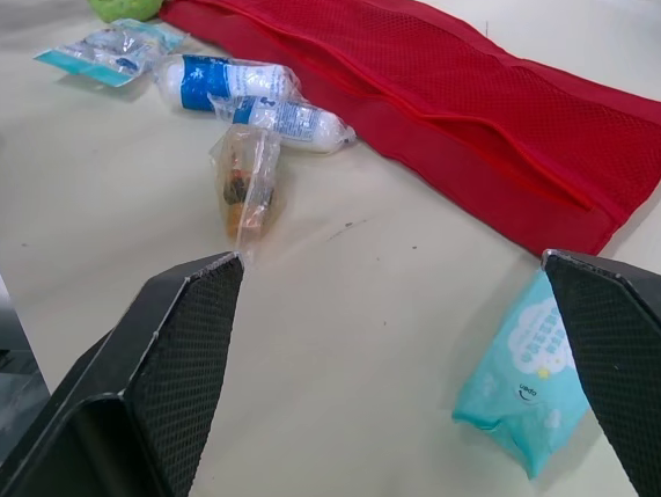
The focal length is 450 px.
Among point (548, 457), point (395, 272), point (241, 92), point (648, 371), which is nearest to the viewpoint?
point (648, 371)

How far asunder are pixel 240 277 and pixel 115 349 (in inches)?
1.60

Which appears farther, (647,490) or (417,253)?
(417,253)

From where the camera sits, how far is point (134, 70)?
0.346 metres

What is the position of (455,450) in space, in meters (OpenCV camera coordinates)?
(0.047, 0.076, 0.168)

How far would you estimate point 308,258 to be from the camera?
9.09 inches

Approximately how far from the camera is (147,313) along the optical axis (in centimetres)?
7.0

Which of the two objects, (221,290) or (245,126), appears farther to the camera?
(245,126)

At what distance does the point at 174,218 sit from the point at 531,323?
0.189 meters

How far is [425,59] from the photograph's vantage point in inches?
13.24

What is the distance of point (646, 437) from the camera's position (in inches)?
2.64

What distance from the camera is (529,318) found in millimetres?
180

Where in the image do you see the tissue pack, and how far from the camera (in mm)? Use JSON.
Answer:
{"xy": [529, 370], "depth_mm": 168}

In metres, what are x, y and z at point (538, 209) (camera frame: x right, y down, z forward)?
(0.114, -0.022, 0.241)

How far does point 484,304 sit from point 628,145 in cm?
15.7

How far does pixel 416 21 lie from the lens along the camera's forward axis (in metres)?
0.375

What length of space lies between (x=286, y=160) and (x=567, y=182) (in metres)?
0.166

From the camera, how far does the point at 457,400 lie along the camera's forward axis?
18.0 cm
